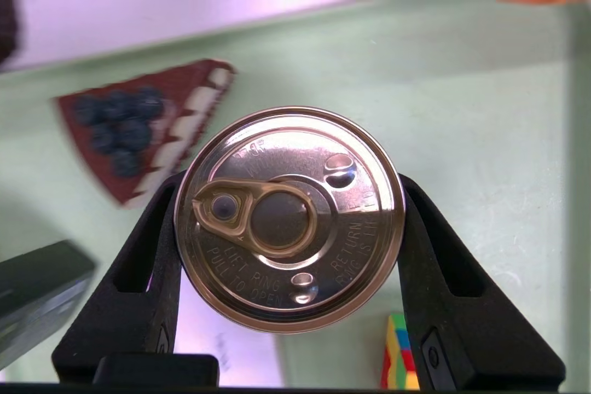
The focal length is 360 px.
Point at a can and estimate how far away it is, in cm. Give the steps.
Location: (290, 214)
Edges: (174, 219), (404, 219)
Span in the image = 404 - 174 = 230 px
True span ≈ 6.4 cm
Depth = focal length * true span / span in the image = 360 * 6.4 / 230 = 10.0 cm
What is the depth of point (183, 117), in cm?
17.9
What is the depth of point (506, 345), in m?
0.068
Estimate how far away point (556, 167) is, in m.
0.180
